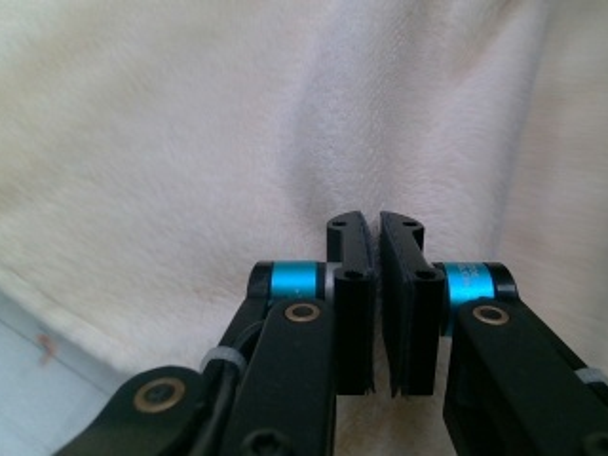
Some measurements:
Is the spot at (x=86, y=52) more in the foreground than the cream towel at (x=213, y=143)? No.
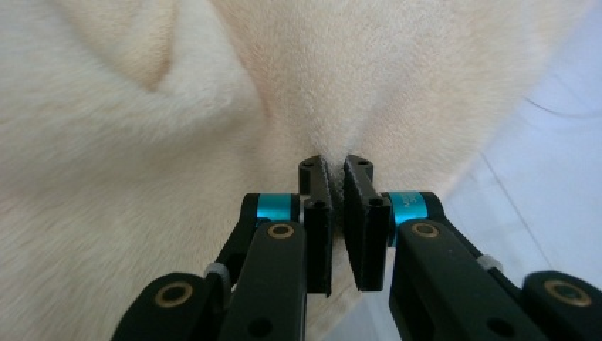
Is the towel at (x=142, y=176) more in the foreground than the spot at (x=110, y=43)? Yes.
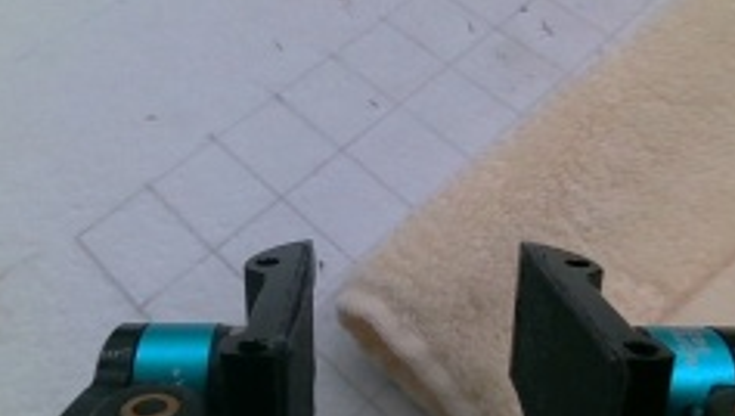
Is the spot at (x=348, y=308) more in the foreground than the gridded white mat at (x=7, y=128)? Yes.
